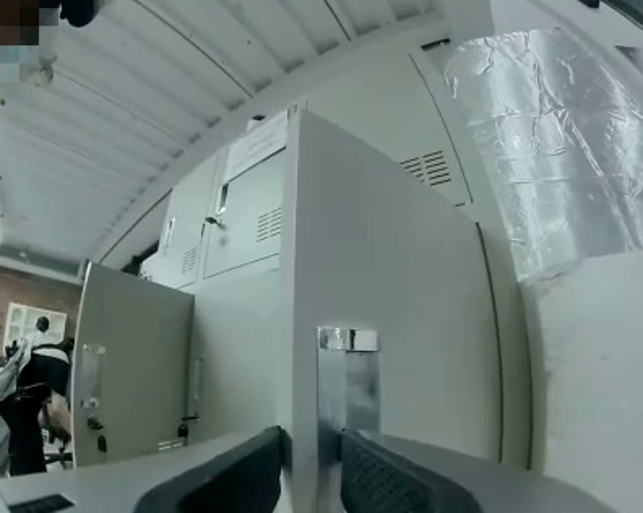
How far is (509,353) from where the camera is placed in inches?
8.59

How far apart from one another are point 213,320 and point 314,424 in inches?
17.42

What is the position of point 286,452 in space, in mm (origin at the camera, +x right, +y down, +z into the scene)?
(-16, 88, 88)

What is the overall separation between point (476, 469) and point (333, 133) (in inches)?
7.80

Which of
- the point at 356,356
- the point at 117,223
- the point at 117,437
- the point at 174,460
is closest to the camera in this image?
the point at 174,460

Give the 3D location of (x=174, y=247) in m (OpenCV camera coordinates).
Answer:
(-0.452, -0.043, 0.702)

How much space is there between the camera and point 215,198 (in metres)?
0.66

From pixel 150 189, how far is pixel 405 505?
2.90m

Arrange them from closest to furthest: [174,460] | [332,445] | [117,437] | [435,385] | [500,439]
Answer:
1. [174,460]
2. [332,445]
3. [435,385]
4. [500,439]
5. [117,437]

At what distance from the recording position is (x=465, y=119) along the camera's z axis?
0.36 metres

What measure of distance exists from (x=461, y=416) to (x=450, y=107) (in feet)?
1.50

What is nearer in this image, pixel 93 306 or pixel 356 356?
pixel 356 356

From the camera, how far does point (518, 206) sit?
0.28 meters

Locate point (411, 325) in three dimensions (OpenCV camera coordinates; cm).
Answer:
(5.9, 4.3, 14.8)

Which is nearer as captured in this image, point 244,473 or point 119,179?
point 244,473

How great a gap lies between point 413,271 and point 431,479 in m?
0.13

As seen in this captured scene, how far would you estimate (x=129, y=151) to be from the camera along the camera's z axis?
1.80m

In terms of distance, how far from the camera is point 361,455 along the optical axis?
0.08 metres

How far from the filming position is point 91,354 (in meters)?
0.30

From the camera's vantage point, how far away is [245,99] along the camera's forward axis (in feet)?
5.35

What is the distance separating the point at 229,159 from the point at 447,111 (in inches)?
22.18

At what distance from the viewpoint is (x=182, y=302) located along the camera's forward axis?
0.51 metres
